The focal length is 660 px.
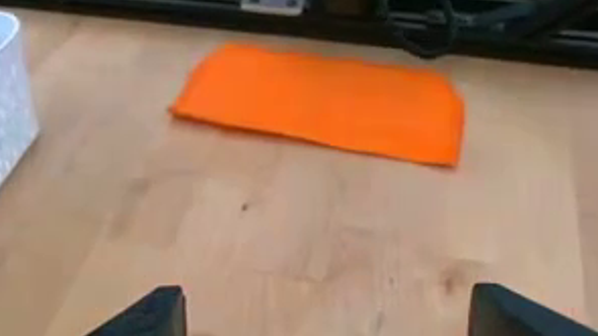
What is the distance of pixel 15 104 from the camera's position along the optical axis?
0.41 meters

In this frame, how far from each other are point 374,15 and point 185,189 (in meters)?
0.22

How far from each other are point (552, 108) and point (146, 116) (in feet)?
0.95

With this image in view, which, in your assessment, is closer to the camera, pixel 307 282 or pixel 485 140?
pixel 307 282

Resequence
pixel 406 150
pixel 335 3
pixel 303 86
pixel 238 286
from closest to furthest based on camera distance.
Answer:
1. pixel 238 286
2. pixel 406 150
3. pixel 303 86
4. pixel 335 3

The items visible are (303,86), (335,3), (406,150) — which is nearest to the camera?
(406,150)

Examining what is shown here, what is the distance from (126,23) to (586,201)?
0.39 meters

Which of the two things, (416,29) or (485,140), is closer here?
(485,140)

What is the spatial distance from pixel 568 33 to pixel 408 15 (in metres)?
0.12

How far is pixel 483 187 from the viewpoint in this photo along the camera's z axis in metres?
0.42

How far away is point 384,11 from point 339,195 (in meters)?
0.19

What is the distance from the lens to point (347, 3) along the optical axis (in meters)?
0.53

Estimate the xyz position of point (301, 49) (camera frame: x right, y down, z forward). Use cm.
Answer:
(0.1, -9.3, 52.5)

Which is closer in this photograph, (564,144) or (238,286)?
(238,286)

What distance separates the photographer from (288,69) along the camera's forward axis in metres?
0.51

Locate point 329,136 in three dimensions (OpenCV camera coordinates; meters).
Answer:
(0.020, -0.021, 0.451)

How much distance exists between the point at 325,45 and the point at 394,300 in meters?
0.24

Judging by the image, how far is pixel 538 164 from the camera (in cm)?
43.5

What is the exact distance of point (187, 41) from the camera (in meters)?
0.54

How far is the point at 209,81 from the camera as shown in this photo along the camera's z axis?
0.49 m

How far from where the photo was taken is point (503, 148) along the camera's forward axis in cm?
44.6

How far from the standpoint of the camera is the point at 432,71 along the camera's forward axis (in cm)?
50.5

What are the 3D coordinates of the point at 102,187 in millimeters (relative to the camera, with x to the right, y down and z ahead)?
(-128, 13, 419)
